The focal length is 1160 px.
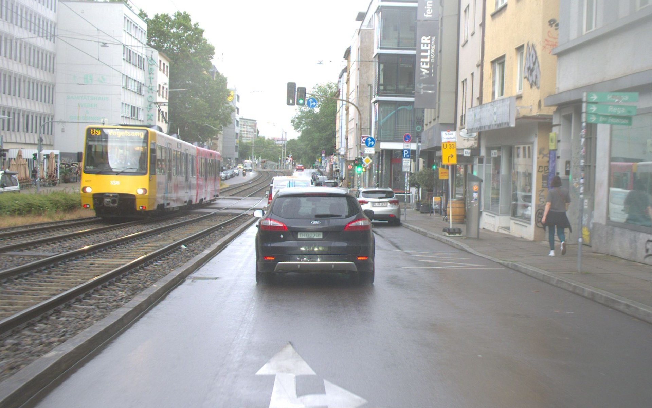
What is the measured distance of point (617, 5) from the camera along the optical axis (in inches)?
940

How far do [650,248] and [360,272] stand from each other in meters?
6.54

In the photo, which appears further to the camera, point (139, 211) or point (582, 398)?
point (139, 211)

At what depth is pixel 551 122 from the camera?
29.9 metres

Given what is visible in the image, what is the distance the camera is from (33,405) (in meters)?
8.03

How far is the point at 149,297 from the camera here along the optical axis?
14817 millimetres

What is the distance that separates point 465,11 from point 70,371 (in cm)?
4377

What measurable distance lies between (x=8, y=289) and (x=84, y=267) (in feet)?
14.0

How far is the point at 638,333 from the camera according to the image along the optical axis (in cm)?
1273

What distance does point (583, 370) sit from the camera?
1000 centimetres

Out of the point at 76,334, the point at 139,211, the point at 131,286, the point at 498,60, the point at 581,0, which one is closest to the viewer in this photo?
the point at 76,334

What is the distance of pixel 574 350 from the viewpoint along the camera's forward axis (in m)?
11.3

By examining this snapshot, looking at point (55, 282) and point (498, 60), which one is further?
point (498, 60)

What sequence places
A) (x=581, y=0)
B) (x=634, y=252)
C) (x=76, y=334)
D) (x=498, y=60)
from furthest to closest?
(x=498, y=60), (x=581, y=0), (x=634, y=252), (x=76, y=334)

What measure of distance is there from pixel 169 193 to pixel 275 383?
35665mm

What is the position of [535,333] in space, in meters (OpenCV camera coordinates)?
(2.31, 1.45, 12.71)

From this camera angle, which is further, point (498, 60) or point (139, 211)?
point (139, 211)

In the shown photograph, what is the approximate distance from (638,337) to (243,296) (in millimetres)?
5856

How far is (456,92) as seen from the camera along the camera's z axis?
51312 mm

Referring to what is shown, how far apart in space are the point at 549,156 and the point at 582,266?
1009 centimetres

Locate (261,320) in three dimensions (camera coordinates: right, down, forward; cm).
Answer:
(-72, 138, 1346)

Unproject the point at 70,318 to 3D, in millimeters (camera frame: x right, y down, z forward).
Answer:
(-2911, 1349, 13395)

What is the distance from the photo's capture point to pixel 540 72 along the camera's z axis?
31889 mm
